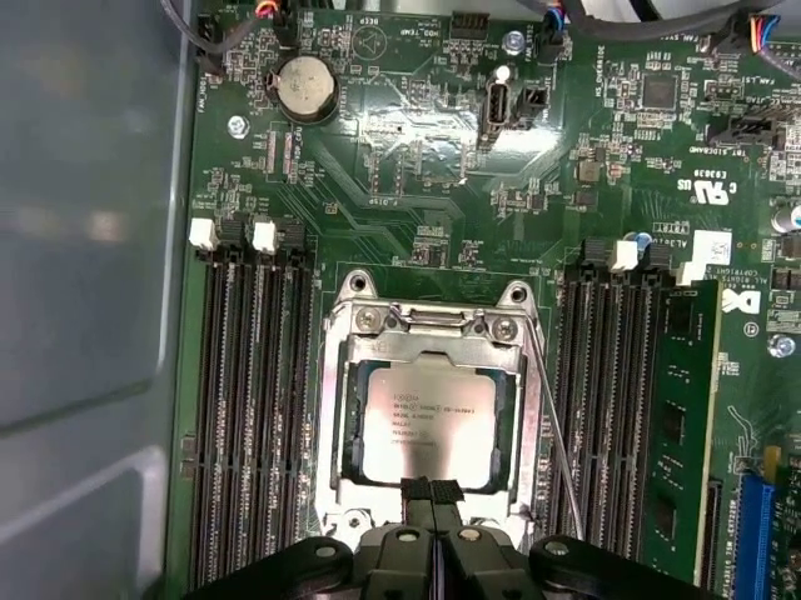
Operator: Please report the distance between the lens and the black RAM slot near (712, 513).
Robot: Approx. 164 mm.
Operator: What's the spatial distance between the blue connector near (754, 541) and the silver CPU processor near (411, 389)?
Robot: Approx. 126 mm.
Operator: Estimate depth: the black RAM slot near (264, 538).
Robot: Approx. 174 mm.
